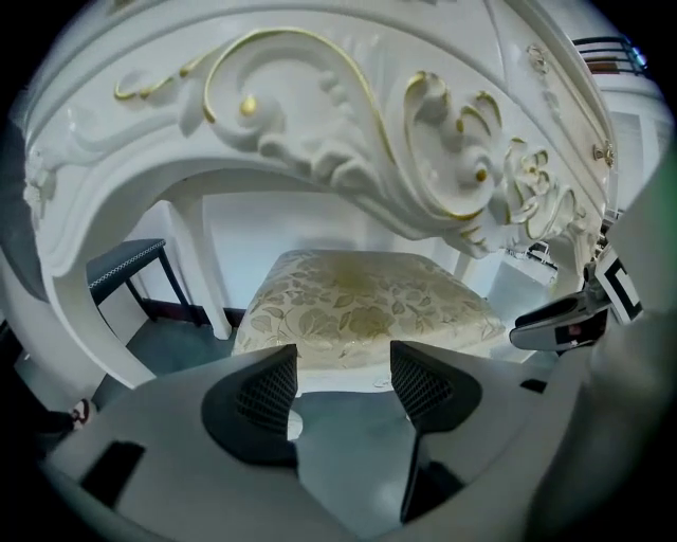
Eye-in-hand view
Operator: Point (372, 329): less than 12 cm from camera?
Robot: Nope
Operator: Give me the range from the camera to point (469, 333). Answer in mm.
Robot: Approx. 151 mm
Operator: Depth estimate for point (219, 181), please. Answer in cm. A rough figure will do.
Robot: Approx. 34 cm
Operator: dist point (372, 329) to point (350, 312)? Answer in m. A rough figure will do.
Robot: Approx. 0.03 m
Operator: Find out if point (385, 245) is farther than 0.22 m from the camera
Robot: Yep
